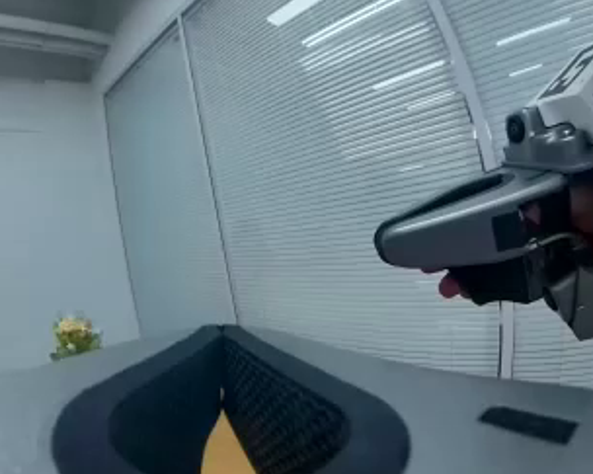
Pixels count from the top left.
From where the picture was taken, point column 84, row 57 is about 173 centimetres away.
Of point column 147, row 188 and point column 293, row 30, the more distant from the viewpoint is point column 147, row 188.
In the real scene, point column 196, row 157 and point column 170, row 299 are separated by 95 centimetres, point to point.
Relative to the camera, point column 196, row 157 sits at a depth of 142 centimetres.
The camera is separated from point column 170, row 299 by 178 centimetres.
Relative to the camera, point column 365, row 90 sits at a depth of 94 centimetres.
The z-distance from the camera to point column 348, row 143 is 102 centimetres.
